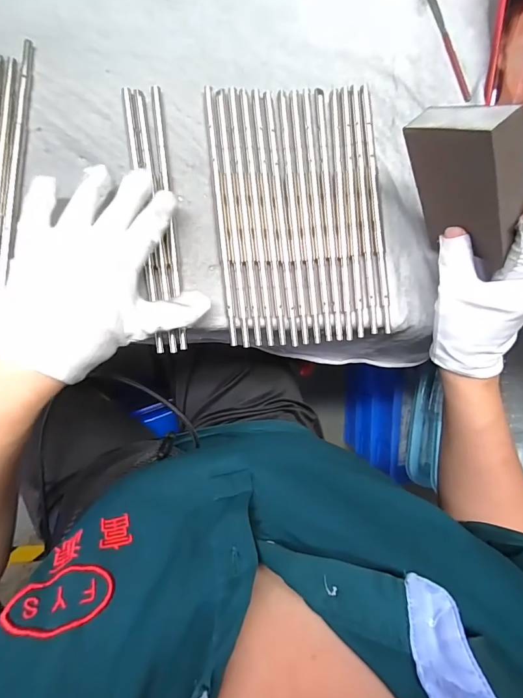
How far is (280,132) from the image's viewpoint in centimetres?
31.5

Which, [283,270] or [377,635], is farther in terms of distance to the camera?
[283,270]

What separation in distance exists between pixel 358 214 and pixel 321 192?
1.42 inches

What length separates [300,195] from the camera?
1.035 ft

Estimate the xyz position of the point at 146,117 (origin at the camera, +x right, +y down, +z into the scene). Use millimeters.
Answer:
(-93, -189, 305)

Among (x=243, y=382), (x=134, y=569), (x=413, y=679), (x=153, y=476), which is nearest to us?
(x=413, y=679)

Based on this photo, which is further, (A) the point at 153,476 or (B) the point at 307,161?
(B) the point at 307,161

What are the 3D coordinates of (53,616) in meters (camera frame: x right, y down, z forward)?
(-0.101, 0.129, 0.186)

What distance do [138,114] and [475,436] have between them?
38.9cm

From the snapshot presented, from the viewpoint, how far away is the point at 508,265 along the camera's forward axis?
25.5 centimetres

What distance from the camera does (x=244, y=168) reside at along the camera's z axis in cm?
31.1

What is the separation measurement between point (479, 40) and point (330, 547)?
429mm

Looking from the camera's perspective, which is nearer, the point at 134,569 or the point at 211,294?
the point at 134,569

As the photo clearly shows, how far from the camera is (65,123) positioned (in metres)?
0.302

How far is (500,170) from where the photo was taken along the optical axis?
0.216m

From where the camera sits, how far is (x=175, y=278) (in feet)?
1.001

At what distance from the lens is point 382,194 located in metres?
0.324

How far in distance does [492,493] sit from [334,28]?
16.49 inches

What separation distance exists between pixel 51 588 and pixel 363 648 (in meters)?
0.156

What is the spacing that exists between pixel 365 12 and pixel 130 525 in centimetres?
44.2

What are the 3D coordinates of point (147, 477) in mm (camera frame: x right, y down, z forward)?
(-75, 85, 254)

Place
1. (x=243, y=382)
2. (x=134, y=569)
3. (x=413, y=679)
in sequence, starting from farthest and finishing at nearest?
(x=243, y=382) > (x=134, y=569) > (x=413, y=679)

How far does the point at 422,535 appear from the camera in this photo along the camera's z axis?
0.713 ft
